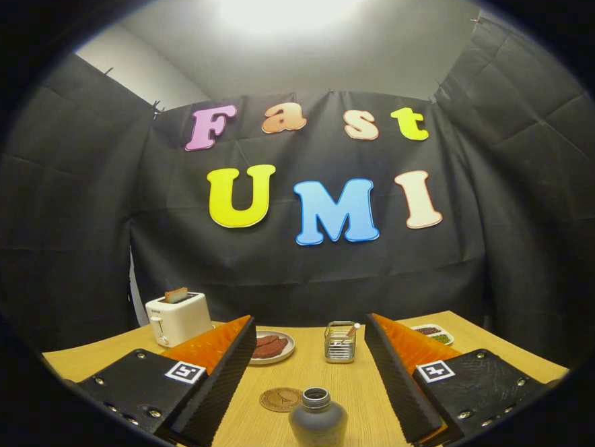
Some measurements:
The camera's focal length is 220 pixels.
**Question:** Estimate the camera's range to pixel (316,113).
**Answer:** 38.6 inches

**Question:** Find the depth of the wooden table at (295,375).
**Answer:** 14.3 inches

**Question:** Of the white toaster at (178,317) and pixel (255,188), which sits deeper in the scene?
**Answer:** Pixel (255,188)

**Question:** Straight-line distance, the wooden table at (295,375) to the white toaster at (178,317)?
**Answer:** 14.4 inches

**Question:** Which of these is closer to the viewer: pixel (202,156) or pixel (268,337)?
**Answer:** Pixel (268,337)

**Question:** How much distance separates the camera from pixel (215,127)?
**Answer:** 42.2 inches

**Question:** Distance of pixel (155,143) from the lens?
**Answer:** 43.6 inches

**Question:** Tell me the distance from the camera to pixel (281,112).
**Answer:** 40.5 inches

